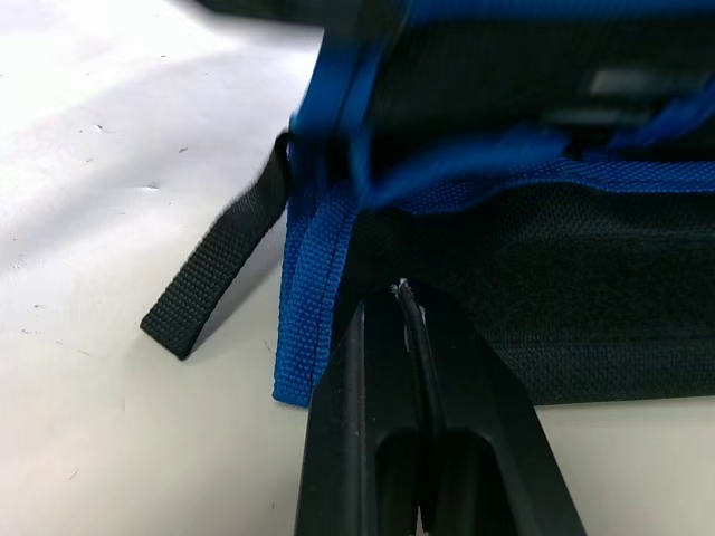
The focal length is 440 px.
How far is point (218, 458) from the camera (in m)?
0.085
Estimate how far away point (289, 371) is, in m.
0.091
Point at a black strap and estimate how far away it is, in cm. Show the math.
Location: (174, 321)
Edge pixels: (161, 343), (288, 171)
Size in the image = sqrt((288 - 161)^2 + (343 - 171)^2) = 214 px
Actual size ≈ 5.2 cm
Depth = focal length * actual size / size in the image = 440 * 5.2 / 214 = 10.7 cm
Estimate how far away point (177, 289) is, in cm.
10.0
